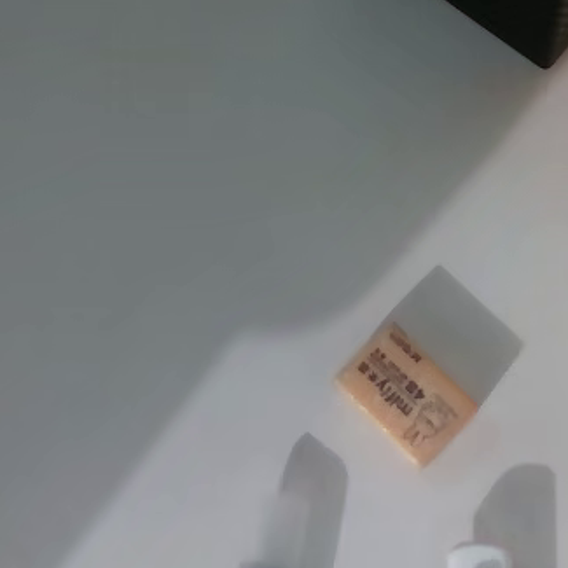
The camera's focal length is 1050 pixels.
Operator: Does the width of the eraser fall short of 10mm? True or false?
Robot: False.
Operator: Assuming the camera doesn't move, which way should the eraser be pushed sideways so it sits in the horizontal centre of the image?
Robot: left
